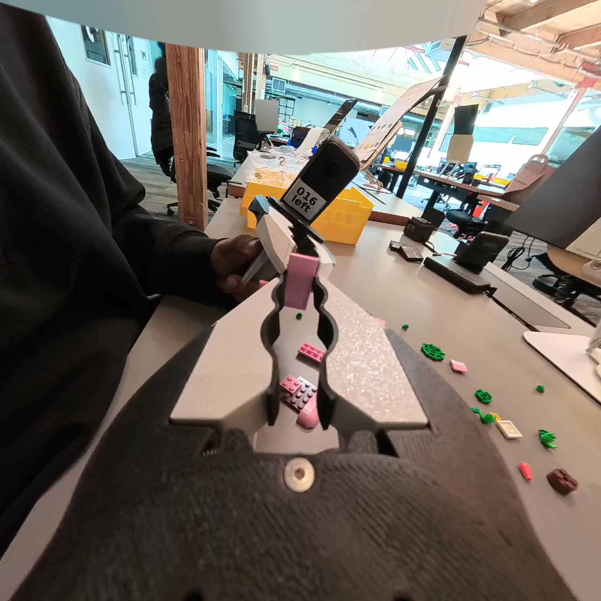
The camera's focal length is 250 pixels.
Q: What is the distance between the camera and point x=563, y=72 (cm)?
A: 487.8
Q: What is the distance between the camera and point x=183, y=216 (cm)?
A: 191.2
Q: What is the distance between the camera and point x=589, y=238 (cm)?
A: 31.9
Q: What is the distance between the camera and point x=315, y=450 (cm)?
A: 20.2
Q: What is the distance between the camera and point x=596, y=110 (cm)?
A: 469.8
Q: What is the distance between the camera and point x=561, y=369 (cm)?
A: 34.8
